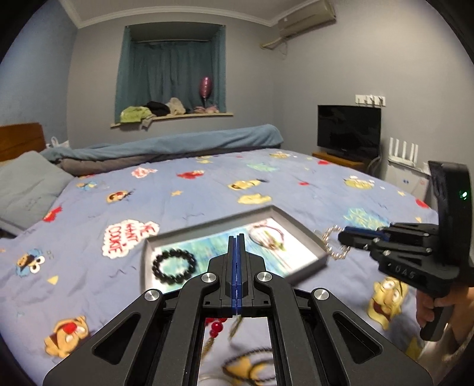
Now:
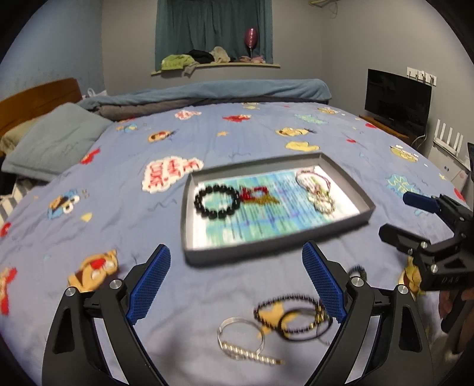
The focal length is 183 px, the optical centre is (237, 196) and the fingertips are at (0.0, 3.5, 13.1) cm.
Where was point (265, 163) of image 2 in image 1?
[218, 223]
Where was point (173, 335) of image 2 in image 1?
out of view
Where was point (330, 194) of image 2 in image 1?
[285, 246]
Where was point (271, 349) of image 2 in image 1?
out of view
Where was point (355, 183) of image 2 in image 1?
[308, 229]
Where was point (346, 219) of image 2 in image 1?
[303, 268]
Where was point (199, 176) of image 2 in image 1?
[155, 241]
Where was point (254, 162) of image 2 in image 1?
[207, 223]
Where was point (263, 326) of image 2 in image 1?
[233, 379]
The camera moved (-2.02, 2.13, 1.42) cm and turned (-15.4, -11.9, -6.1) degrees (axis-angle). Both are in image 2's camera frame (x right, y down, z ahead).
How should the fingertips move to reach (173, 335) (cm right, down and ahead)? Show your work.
In image 1: out of view, so can't triangulate
Estimated depth ≈ 14.1 cm
Right of the camera ≈ -6.6 cm
Down from the camera ≈ 14.5 cm
Offset = (right, down, depth) - fingertips = (-6.6, 14.5, 14.1) - (0.0, 3.5, 13.1) = (-6.6, 11.0, 1.0) cm
Would the fingertips close on that exact spot? no
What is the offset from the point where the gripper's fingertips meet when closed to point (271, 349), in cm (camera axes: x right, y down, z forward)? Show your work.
In image 1: out of view, so can't triangulate
Estimated depth ≈ 13.6 cm
Right of the camera ≈ 3.5 cm
Down from the camera ≈ 15.7 cm
Offset = (right, down, depth) - fingertips = (3.5, 15.7, 13.6) - (0.0, 3.5, 13.1) = (3.5, 12.2, 0.5) cm
Would the fingertips close on that exact spot? no
